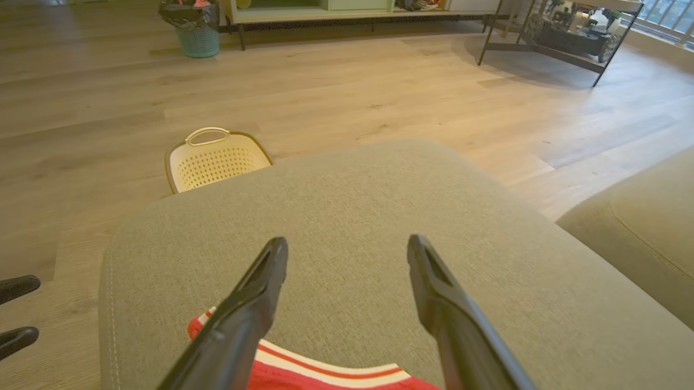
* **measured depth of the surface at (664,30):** 238.2 cm
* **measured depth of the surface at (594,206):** 51.0 cm
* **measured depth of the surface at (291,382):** 20.4 cm
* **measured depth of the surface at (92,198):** 84.3 cm
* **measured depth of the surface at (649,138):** 135.3 cm
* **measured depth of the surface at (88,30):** 187.6 cm
